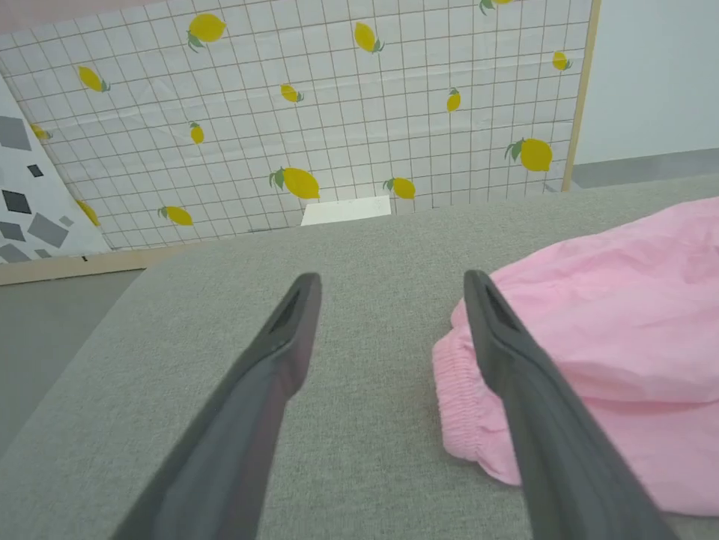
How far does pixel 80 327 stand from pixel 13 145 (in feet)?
1.514

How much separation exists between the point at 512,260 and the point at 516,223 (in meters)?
0.073

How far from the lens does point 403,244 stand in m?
0.372

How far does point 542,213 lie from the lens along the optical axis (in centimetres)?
38.2

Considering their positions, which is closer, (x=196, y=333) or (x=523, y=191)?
(x=196, y=333)

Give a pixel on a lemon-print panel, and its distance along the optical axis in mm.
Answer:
(319, 113), 822 mm

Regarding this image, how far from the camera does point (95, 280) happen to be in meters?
1.098

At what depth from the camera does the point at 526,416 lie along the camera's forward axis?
70mm

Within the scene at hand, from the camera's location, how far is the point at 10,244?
105.1 cm

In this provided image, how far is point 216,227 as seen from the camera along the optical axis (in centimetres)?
101.0

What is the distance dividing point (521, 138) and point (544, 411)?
93.2cm

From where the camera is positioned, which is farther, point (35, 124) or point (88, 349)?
point (35, 124)

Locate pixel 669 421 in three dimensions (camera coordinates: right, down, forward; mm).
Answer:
(160, 78, 178)

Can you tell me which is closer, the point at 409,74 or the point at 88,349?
the point at 88,349

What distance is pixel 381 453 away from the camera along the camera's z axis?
0.212m

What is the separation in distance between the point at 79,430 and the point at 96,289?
964 mm

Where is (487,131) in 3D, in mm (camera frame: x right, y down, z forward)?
(305, -330, 844)

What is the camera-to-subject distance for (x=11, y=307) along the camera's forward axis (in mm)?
1070
